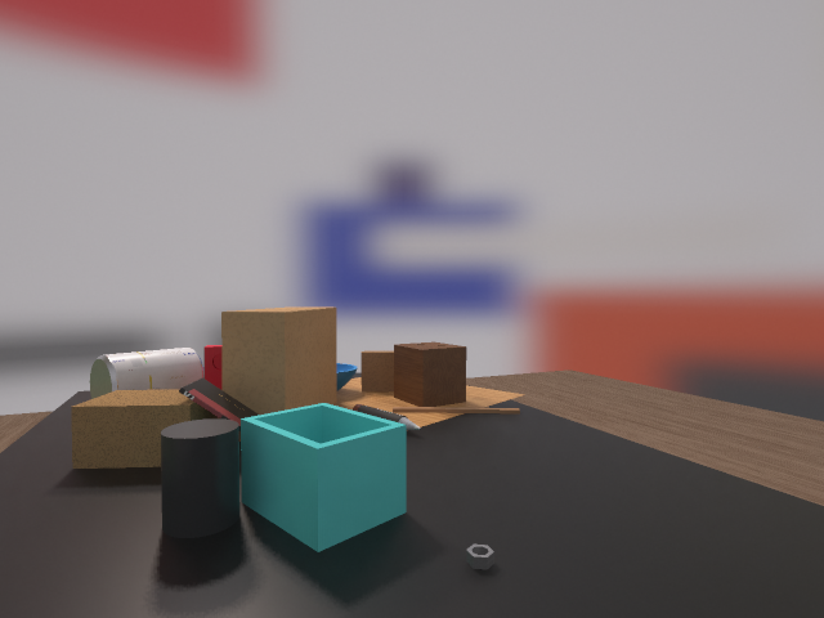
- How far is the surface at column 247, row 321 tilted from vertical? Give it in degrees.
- around 0°
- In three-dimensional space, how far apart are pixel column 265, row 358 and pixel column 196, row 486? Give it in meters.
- around 0.196 metres
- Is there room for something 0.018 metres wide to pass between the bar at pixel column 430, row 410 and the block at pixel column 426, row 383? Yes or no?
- no
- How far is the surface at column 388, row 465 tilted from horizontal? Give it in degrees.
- around 90°
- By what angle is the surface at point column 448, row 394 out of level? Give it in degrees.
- around 90°
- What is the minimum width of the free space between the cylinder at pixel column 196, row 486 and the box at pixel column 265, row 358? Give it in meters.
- around 0.142 metres
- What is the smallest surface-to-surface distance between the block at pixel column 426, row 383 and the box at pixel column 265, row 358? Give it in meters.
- around 0.080 metres
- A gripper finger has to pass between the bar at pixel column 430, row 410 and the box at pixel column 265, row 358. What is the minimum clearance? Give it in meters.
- around 0.084 metres
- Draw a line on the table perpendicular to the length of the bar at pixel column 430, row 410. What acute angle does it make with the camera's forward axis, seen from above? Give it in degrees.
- around 3°
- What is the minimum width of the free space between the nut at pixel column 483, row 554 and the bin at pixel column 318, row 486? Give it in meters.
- around 0.065 metres
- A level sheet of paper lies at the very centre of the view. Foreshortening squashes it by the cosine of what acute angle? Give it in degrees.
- around 88°
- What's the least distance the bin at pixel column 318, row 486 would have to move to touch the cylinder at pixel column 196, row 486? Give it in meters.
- around 0.007 metres
